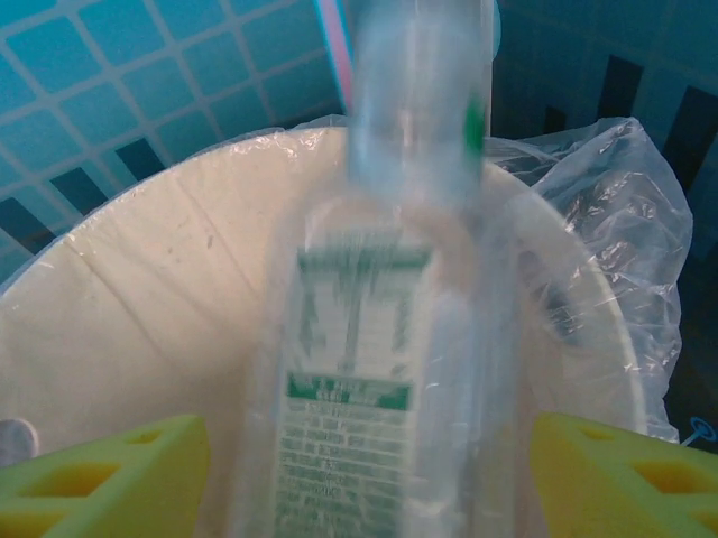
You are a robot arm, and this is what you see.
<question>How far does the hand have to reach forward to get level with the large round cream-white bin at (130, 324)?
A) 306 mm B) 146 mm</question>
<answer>B)</answer>
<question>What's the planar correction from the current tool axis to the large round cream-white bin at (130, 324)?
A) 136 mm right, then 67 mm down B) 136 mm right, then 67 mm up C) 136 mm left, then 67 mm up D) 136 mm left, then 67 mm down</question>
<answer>D)</answer>
